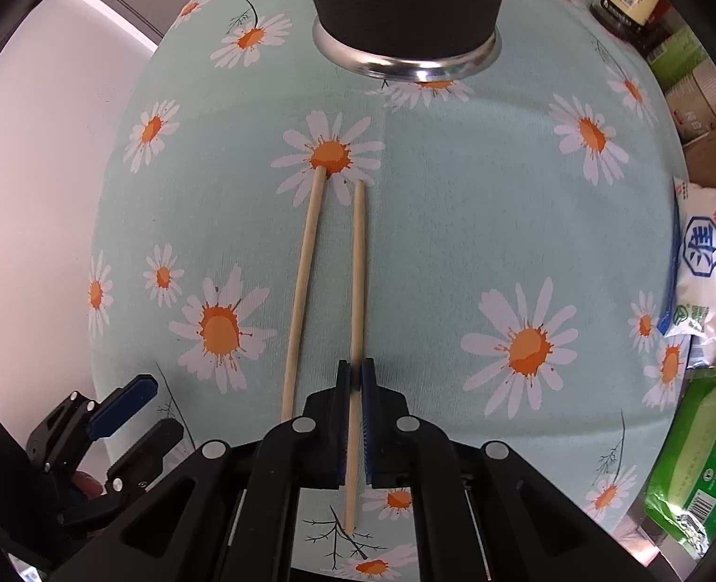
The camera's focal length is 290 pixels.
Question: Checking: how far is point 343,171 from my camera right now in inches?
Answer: 5.0 inches

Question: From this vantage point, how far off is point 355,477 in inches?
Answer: 5.1 inches

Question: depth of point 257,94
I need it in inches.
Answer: 5.3 inches

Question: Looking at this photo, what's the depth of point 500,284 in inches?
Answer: 4.7 inches

